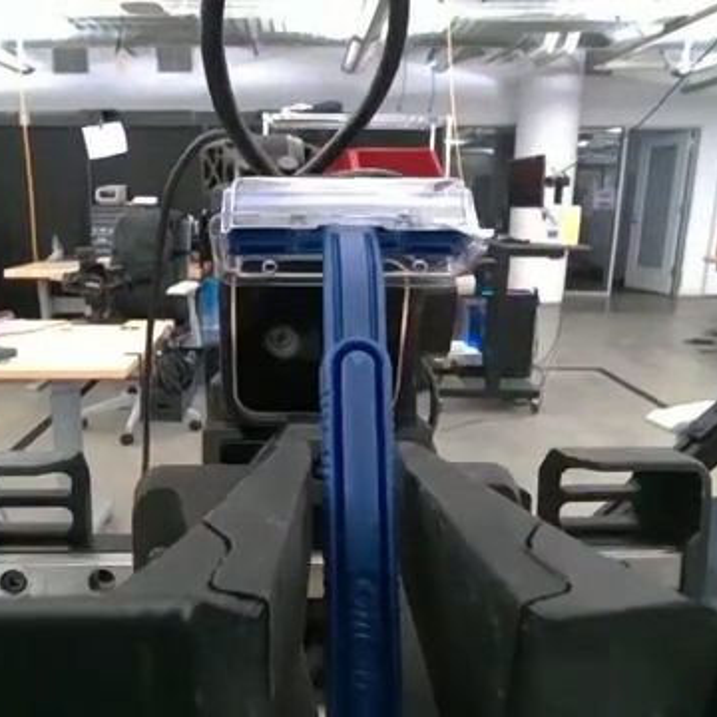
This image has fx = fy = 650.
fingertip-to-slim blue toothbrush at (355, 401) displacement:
0.1 cm left, 1.7 cm up, 0.6 cm back
